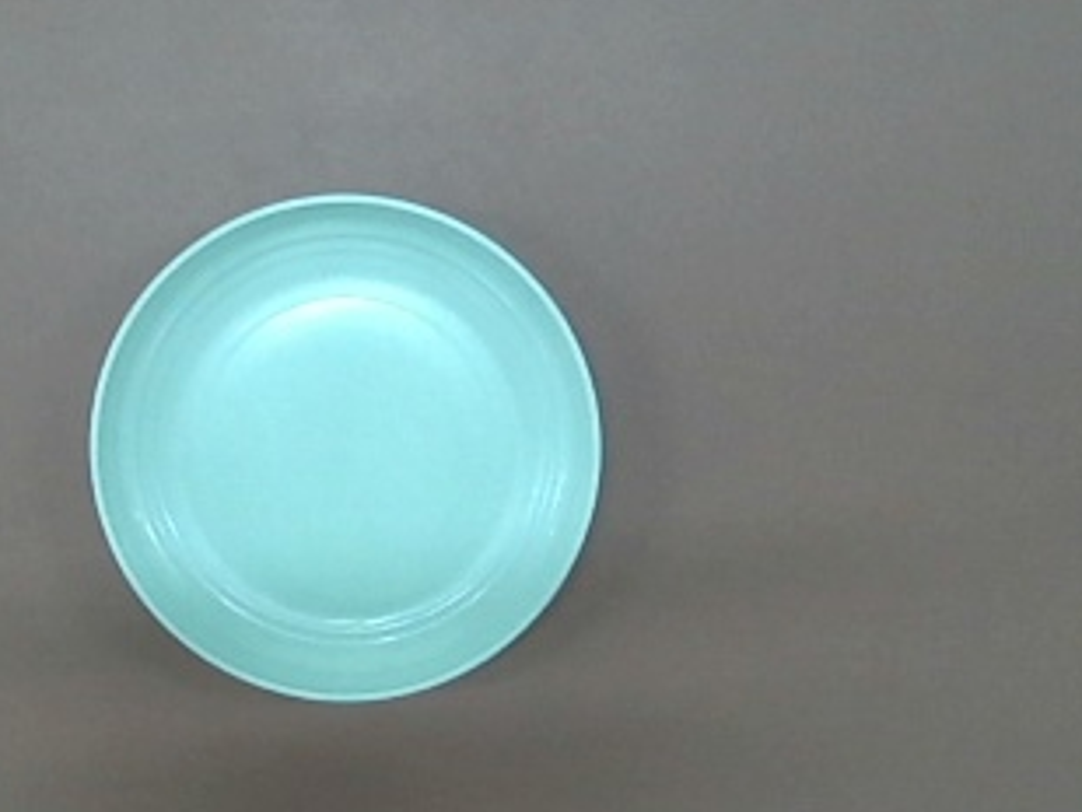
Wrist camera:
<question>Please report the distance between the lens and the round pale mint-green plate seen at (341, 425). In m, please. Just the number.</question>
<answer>0.542</answer>
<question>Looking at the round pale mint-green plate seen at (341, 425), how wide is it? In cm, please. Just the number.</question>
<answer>19.6</answer>
